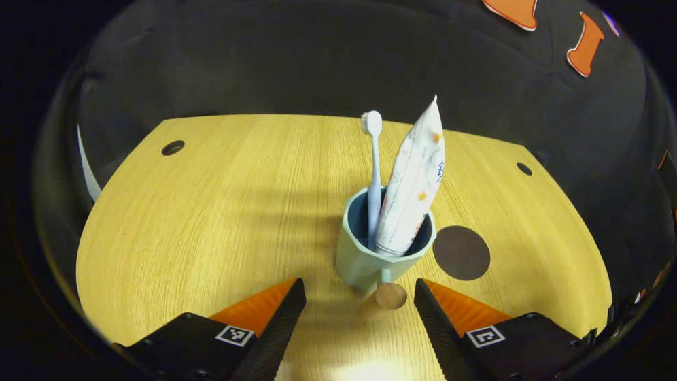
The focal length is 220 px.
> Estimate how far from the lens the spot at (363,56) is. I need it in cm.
36.8 cm
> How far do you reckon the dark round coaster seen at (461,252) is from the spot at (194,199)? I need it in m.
0.382 m
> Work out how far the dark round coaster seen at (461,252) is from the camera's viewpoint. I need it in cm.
23.7 cm
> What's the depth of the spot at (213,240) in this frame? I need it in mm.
227 mm
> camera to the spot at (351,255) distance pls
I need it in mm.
161 mm
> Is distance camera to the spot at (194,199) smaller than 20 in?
Yes
